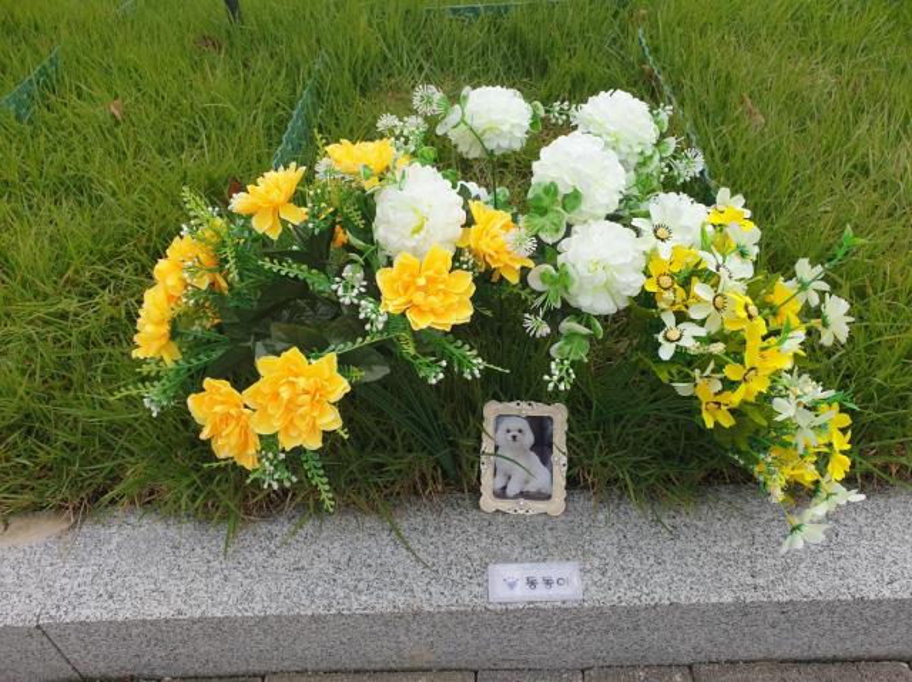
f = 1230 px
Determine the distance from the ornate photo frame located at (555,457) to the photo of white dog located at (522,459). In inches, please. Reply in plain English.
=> From the ornate photo frame located at (555,457) to the photo of white dog located at (522,459) it is 1.1 inches.
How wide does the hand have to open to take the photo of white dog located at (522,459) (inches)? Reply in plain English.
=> To grasp the photo of white dog located at (522,459), the gripper must open about 1.9 inches.
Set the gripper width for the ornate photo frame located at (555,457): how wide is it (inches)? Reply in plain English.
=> The ornate photo frame located at (555,457) has a width of 2.9 inches.
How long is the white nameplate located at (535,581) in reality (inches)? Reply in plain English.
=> Lengthwise, the white nameplate located at (535,581) comes in at around 3.2 inches.
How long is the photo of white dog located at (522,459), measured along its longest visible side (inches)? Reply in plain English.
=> In real life, the photo of white dog located at (522,459) is about 2.8 inches long.
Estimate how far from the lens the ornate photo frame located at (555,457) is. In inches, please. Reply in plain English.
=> Measured from the camera, the ornate photo frame located at (555,457) is 42.5 inches away.
